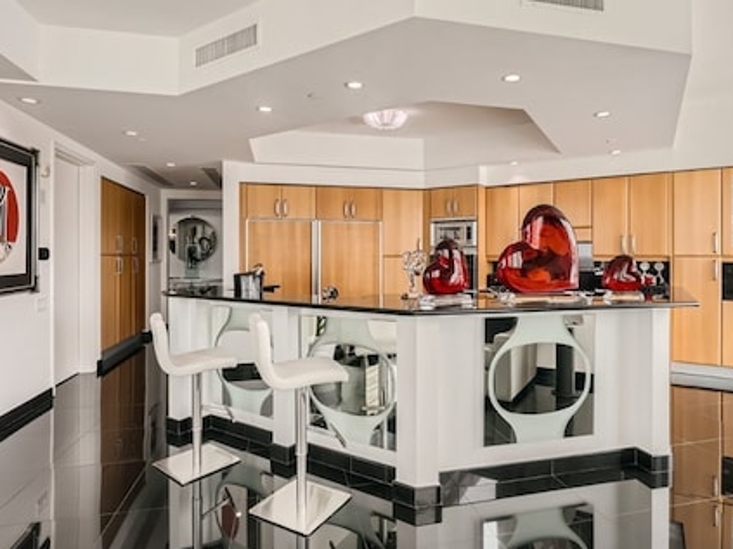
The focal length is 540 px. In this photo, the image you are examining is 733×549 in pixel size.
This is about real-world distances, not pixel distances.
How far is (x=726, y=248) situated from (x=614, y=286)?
2.74 meters

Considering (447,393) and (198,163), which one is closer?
(447,393)

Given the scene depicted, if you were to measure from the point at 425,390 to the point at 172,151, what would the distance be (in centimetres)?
410

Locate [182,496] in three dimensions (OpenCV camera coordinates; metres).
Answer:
(-0.95, 1.15, 2.89)

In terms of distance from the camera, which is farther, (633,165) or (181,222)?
(181,222)

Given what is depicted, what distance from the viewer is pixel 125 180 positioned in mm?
7044

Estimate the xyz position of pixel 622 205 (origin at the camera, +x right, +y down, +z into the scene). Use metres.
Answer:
(2.75, -0.74, 5.69)

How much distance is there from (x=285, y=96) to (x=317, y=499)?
250cm

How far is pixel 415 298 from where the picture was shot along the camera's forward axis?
3257 mm

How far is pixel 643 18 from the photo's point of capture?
8.88ft

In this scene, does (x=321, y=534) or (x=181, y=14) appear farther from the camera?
(x=181, y=14)

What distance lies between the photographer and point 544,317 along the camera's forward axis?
3.11 m

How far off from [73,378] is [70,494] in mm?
3105

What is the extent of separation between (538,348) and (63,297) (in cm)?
489

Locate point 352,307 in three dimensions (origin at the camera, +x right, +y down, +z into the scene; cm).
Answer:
(-7, 17, 292)

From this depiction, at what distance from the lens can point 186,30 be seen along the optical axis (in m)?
3.43

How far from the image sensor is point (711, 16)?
3184 mm

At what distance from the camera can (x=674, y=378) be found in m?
5.32

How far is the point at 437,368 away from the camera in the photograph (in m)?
2.82

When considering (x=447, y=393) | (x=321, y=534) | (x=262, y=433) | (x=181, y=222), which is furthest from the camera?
(x=181, y=222)

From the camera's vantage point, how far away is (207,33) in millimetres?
3365

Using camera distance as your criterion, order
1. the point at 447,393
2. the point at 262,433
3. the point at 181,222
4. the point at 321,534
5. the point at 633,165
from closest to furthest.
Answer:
the point at 321,534 < the point at 447,393 < the point at 262,433 < the point at 633,165 < the point at 181,222

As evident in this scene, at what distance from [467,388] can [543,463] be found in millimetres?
661
